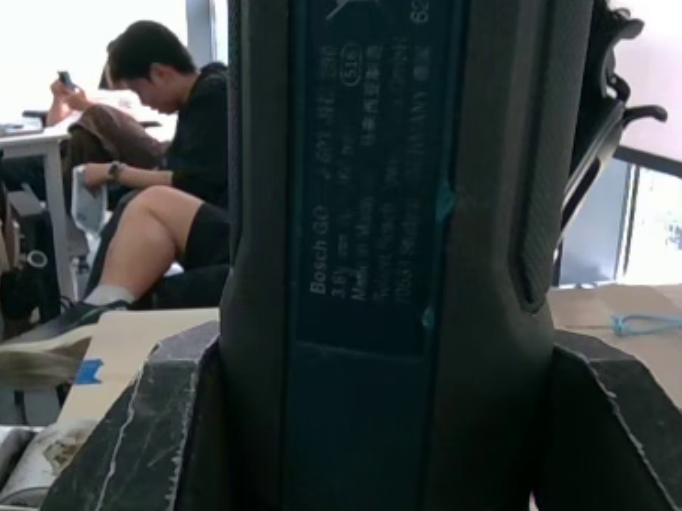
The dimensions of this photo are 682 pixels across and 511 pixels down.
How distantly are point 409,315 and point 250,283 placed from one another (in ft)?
0.053

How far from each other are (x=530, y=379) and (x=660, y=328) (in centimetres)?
61.3

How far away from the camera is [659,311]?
26.57 inches

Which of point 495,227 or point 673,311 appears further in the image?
point 673,311

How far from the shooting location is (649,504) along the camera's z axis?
0.202ft

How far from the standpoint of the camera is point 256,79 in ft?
0.218

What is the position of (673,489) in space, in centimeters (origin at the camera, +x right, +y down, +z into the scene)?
(2.8, 2.0, 6.0)

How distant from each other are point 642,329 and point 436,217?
2.043 feet

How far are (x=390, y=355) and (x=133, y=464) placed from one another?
26mm

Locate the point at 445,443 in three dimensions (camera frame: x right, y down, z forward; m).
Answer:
(0.011, 0.019, 0.074)

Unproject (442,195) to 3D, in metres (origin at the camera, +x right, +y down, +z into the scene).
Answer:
(0.009, -0.005, 0.065)

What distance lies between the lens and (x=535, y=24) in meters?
0.063

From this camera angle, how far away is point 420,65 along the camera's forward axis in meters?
0.062

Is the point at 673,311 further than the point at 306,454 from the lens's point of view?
Yes

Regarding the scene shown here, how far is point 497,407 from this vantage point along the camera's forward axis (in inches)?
2.93

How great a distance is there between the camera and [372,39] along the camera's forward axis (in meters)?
0.062

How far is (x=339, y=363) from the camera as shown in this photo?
0.234ft

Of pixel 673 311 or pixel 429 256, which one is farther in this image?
pixel 673 311

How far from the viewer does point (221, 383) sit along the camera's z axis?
8.1 cm

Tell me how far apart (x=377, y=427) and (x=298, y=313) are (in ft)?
0.046
